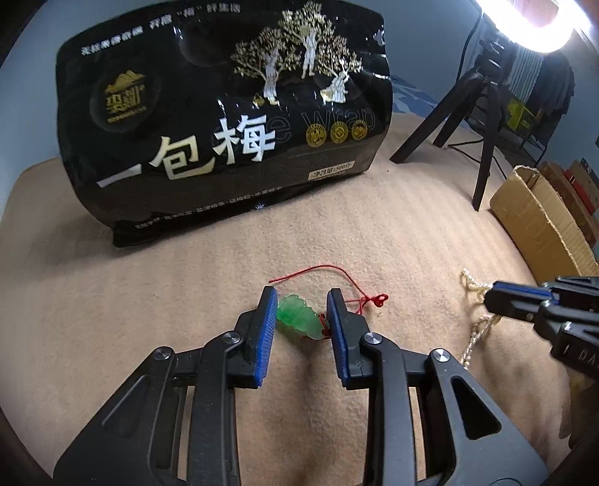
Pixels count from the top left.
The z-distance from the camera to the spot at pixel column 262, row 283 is 0.136 m.
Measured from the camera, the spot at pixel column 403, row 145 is 0.237 m away.
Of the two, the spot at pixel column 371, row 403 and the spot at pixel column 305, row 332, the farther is the spot at pixel column 305, row 332.
